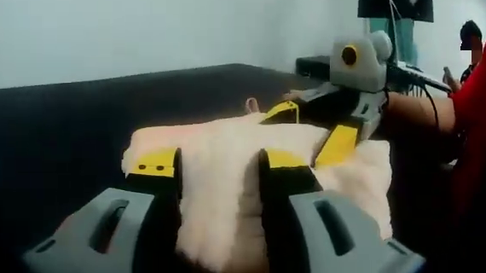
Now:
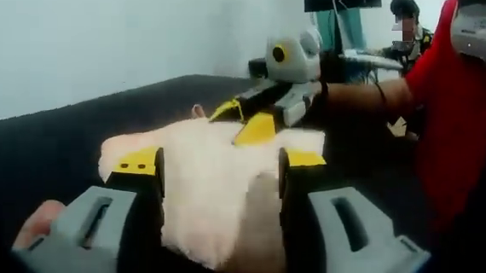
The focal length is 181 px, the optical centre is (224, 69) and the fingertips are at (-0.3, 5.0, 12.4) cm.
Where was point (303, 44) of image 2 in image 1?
[376, 50]
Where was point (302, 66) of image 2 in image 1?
[375, 75]
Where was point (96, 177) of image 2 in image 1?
[119, 170]
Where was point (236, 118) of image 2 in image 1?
[290, 120]
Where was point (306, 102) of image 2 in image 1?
[380, 115]
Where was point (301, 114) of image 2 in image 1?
[375, 127]
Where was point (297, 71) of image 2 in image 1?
[369, 78]
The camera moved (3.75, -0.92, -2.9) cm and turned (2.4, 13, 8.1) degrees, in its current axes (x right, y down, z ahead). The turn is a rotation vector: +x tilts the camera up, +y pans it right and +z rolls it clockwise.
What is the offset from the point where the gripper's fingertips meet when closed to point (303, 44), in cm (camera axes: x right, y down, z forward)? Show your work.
Same point in image 1: (376, 50)
Lens distortion: too large to triangulate
Depth by eye ≈ 23.1 cm
Right of the camera ≈ 11.0 cm
Down from the camera ≈ -3.4 cm
From the fingertips = (right, down, depth) − fingertips = (11.0, -3.4, 23.1) − (-0.3, 5.0, 12.4) = (11.3, -8.4, 10.7) cm
If I closed now, would that point be between the fingertips? no
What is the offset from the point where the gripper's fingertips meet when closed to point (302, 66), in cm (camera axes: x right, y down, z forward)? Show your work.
Same point in image 1: (375, 75)
Lens distortion: too large to triangulate
Depth by eye ≈ 22.7 cm
Right of the camera ≈ 10.5 cm
Down from the camera ≈ -0.4 cm
From the fingertips = (right, down, depth) − fingertips = (10.5, -0.4, 22.7) − (-0.3, 5.0, 12.4) = (10.8, -5.4, 10.3) cm
If I closed now, would that point be between the fingertips? no
